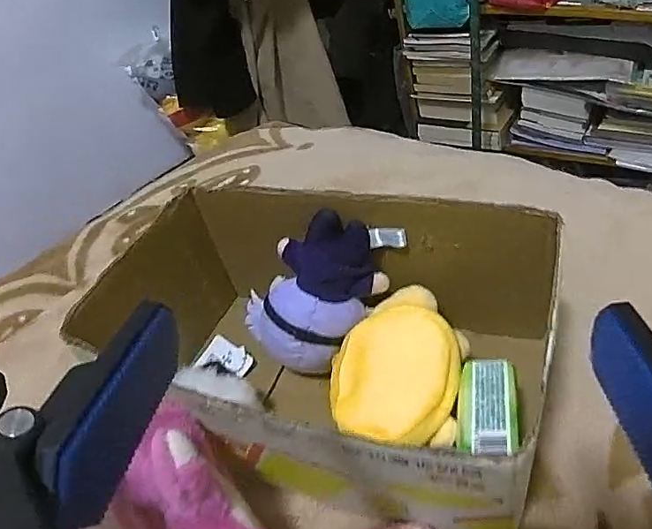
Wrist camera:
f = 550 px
<question>How far does the point seen at column 389, row 472 lie from the point of view of this shot? Tell me briefly.</question>
<answer>Estimated at 21.9 cm.</answer>
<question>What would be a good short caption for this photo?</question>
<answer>Plush toys in a cardboard box</answer>
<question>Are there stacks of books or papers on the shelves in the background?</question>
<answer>Yes, there are.</answer>
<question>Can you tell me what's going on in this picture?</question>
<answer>A gripper with blue-padded fingers is held over an open carton containing soft toys and a green packet, set on a beige patterned cloth with crowded shelves behind.</answer>
<question>the depth at the yellow plush seen at column 398, row 384? Tell me briefly.</question>
<answer>It's 28.3 cm away.</answer>
<question>Depth reading at the green pack seen at column 490, row 406? Tell me briefly.</question>
<answer>25.5 cm, roughly.</answer>
